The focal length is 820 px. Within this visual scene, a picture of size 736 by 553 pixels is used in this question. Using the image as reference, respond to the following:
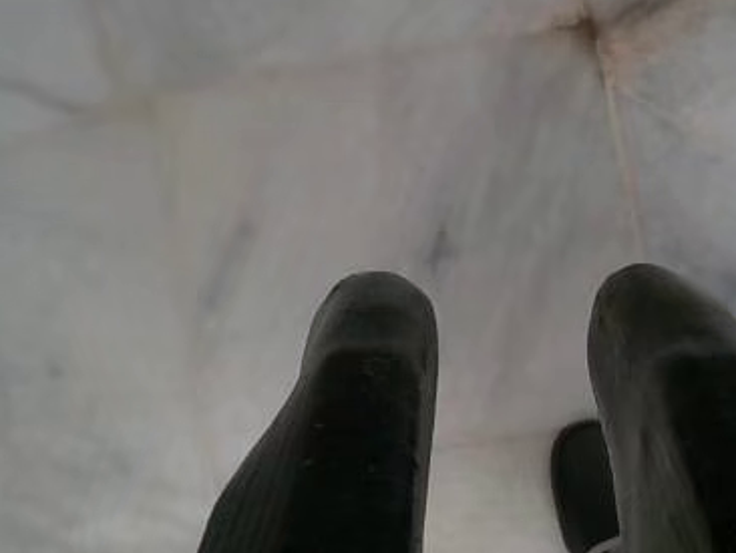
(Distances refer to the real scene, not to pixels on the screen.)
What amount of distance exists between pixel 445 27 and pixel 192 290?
0.30 metres

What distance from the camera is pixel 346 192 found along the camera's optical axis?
0.68m

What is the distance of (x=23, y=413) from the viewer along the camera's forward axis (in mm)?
719

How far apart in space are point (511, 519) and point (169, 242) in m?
0.36

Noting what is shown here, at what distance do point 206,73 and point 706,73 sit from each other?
41.4cm

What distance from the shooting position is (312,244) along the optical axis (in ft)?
2.23

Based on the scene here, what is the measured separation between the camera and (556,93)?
65.0 cm

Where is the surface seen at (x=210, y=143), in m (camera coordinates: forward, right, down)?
(0.692, -0.130, -0.111)

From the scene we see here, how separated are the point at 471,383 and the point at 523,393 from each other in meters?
0.04

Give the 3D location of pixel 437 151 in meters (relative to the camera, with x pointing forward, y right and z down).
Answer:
(0.664, 0.057, -0.103)

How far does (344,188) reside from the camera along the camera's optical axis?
0.68 metres

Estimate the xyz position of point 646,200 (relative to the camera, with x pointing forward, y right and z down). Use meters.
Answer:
(0.639, 0.225, -0.062)

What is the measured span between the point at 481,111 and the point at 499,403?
0.24m

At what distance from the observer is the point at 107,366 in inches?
27.83

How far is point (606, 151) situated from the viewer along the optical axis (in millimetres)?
644

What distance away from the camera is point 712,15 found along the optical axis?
634 mm

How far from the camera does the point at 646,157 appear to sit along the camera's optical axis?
0.64 metres

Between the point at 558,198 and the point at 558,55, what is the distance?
11.8 cm
